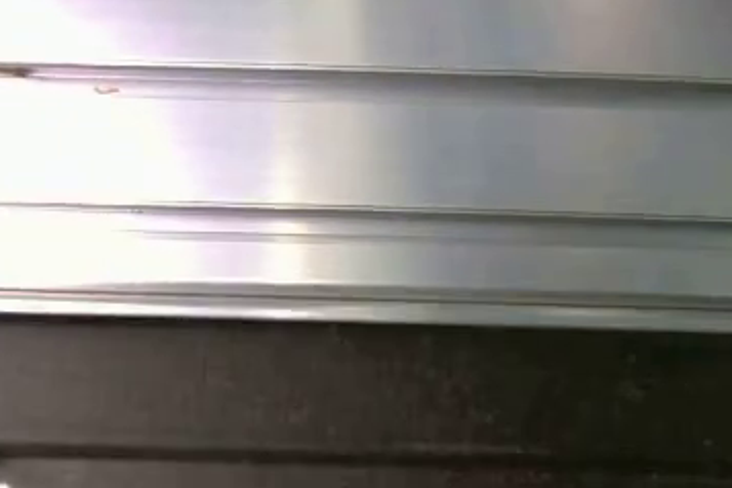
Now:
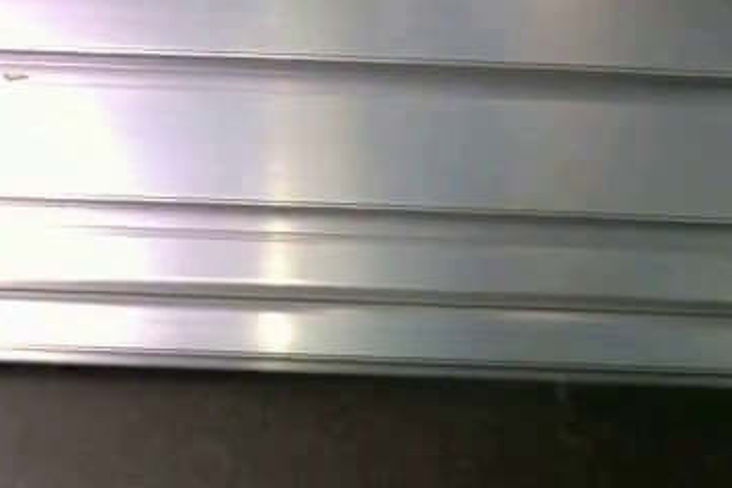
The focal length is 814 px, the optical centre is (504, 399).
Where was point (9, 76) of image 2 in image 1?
[100, 90]
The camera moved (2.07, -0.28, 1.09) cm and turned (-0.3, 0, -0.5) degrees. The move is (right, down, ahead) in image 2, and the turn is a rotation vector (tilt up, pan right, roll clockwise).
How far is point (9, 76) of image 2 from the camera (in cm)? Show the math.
Same point in image 1: (100, 90)
Lens distortion: too large to triangulate
Estimated depth ≈ 21.1 cm
